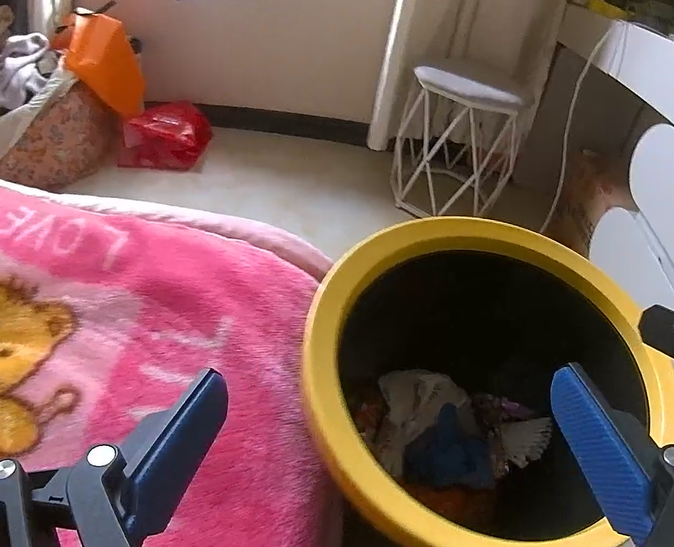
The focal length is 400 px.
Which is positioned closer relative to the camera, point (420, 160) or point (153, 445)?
point (153, 445)

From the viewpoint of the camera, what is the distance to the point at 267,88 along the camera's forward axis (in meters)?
1.373

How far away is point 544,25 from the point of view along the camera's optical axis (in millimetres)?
946

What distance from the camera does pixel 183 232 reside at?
0.308 metres

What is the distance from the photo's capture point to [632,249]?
1.920 feet

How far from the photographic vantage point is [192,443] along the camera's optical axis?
0.090 metres

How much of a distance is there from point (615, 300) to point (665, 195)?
1.360 feet

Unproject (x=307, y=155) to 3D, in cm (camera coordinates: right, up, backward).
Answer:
(-11.2, 42.5, -140.4)

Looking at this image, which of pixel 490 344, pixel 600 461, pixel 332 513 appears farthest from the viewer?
pixel 490 344

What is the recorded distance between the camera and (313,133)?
4.855ft

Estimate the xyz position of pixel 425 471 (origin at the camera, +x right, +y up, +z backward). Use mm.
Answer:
(80, -190, -341)

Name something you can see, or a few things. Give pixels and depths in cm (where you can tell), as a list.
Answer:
- white wire stool [471, 84]
- pink bear blanket [61, 320]: 24.2 cm
- red bag [164, 133]: 124.3 cm

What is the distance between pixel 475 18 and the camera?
3.255 ft

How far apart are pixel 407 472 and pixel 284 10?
1.375 m

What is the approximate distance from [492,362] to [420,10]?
995 mm

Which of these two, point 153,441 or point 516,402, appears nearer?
point 153,441

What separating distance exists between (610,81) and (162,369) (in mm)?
1453

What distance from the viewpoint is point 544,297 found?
1.044ft
